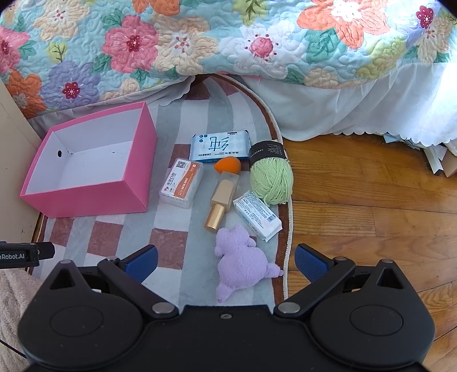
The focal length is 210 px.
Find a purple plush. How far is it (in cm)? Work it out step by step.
Pixel: (243, 263)
Edges: (223, 227), (250, 287)
Apparent size = √((250 - 223)² + (287 - 227)²) = 66 px
Physical size ≈ 10.4 cm
Depth = focal length · physical size / apparent size = 210 · 10.4 / 66 = 33.1 cm
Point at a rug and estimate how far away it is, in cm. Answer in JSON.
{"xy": [177, 274], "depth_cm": 33.3}
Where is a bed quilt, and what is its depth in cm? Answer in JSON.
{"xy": [228, 37], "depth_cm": 29.9}
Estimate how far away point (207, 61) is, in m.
0.332
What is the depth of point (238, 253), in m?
0.313
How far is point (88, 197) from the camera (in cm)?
32.2
